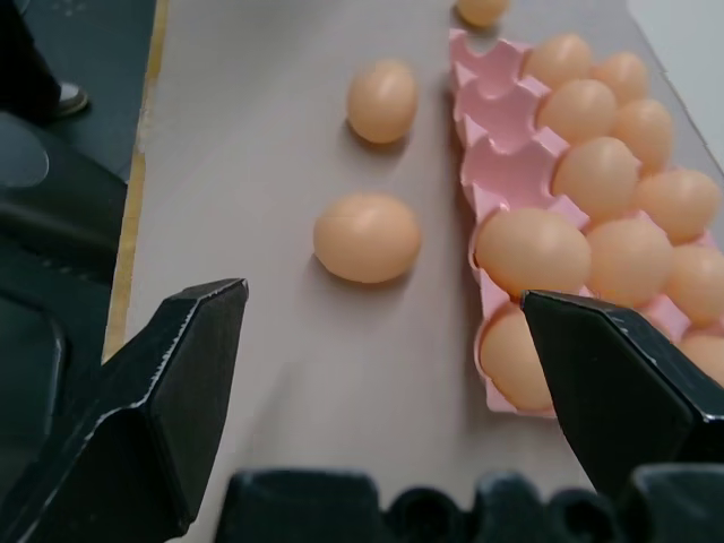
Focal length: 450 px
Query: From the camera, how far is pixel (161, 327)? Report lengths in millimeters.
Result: 68 mm.
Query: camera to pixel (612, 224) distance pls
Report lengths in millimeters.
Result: 207 mm.
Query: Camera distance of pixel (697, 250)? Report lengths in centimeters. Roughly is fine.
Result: 21 cm.
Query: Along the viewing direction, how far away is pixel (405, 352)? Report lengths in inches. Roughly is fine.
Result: 8 in.
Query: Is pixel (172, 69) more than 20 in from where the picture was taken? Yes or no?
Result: No.
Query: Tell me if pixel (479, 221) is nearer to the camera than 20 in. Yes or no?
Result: Yes.
